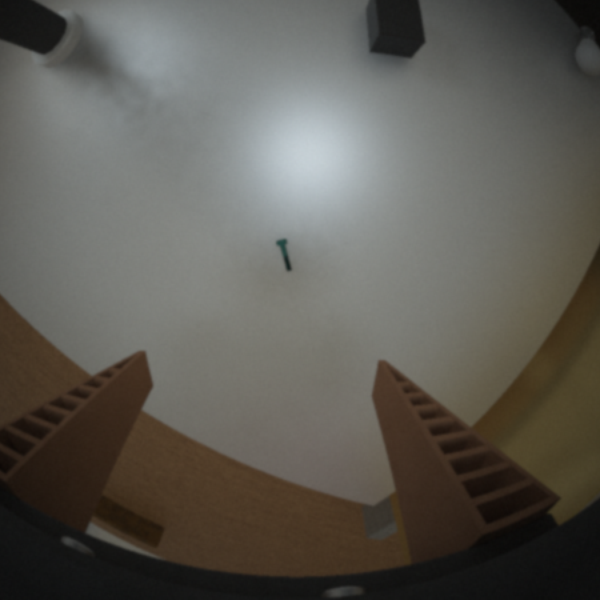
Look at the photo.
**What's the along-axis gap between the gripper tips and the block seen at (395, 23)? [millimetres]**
174 mm

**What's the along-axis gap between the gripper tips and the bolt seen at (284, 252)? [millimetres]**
211 mm

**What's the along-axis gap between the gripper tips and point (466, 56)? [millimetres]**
216 mm

